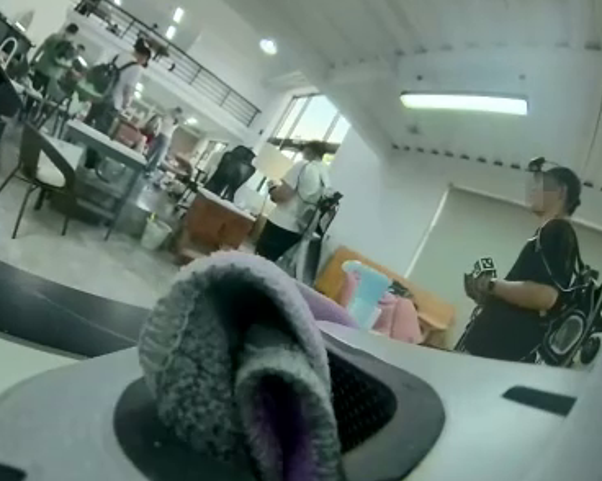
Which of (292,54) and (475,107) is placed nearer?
(475,107)

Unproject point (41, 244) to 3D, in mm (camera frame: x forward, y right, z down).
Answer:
(1101, -1636, 99)

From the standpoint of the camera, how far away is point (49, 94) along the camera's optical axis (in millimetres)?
1912

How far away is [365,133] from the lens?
3630 millimetres

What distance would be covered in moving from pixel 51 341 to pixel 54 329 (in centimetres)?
1.6

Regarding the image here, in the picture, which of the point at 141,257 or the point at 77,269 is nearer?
the point at 77,269

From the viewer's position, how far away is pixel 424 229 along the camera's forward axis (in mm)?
3651

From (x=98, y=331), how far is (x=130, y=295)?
151.2 centimetres

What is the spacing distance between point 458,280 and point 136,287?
3748mm

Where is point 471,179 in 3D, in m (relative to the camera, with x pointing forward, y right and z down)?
(3.280, 2.538, -0.814)

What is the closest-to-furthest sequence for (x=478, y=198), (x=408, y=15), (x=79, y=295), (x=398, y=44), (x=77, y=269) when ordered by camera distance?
(x=79, y=295), (x=77, y=269), (x=408, y=15), (x=398, y=44), (x=478, y=198)

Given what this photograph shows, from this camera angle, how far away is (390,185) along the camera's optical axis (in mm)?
4115

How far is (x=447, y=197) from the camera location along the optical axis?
11.780 feet

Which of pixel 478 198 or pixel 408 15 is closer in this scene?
pixel 408 15

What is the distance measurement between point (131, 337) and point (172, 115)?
4.811 meters

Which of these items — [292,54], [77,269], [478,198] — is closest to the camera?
[77,269]

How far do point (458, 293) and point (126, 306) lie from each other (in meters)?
3.845

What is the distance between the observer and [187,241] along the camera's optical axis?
230.5cm

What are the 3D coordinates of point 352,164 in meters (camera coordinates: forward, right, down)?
(4.656, 1.024, -1.452)

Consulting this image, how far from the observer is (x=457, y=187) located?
3.423 metres

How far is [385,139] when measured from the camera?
12.884 ft

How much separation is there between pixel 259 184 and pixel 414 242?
3.739 metres

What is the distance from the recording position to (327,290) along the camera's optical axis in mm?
3938
